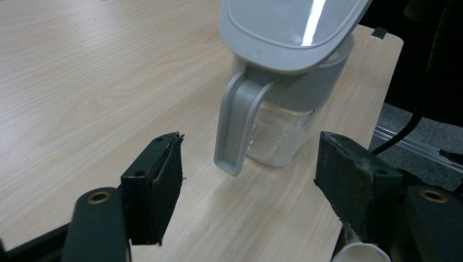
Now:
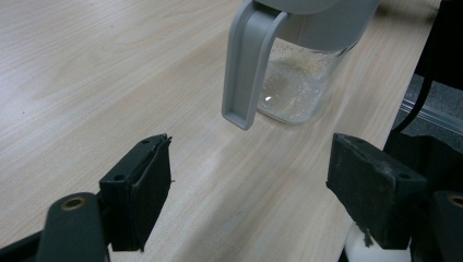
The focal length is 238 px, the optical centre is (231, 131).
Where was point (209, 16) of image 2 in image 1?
[200, 64]
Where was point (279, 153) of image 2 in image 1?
[264, 194]
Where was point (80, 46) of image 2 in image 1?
[81, 93]
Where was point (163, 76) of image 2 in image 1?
[159, 122]
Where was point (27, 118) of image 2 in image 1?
[32, 164]
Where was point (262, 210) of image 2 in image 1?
[251, 248]
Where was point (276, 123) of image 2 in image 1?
[262, 166]
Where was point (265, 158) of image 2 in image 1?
[253, 199]
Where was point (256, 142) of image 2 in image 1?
[244, 184]
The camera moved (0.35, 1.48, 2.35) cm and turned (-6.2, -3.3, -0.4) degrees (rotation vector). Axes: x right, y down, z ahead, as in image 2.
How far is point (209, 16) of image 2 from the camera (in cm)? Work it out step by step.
In image 1: (200, 64)
Lens distortion: small
With the camera's turn undone = (200, 64) rotated by (6.2, 3.3, 0.4) degrees = (214, 36)
Disparity in y = 36 - 16 = 20 px
Pixels from centre = 36 - 131 = -95 px
Depth = (focal length * move down - pixels from centre * move ahead) / disparity = (238 * 1.48 - (-95) * 2.35) / 20 = (352.24 - (-223.25)) / 20 = 575.49 / 20 = 28.8 cm
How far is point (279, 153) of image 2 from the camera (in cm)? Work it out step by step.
In image 1: (264, 194)
Lens distortion: small
With the camera's turn undone = (264, 194) rotated by (6.2, 3.3, 0.4) degrees = (277, 168)
Disparity in y = 168 - 153 = 15 px
Pixels from centre = 168 - 131 = 37 px
Depth = (focal length * move down - pixels from centre * move ahead) / disparity = (238 * 1.48 - 37 * 2.35) / 15 = (352.24 - 86.95) / 15 = 265.29 / 15 = 17.7 cm
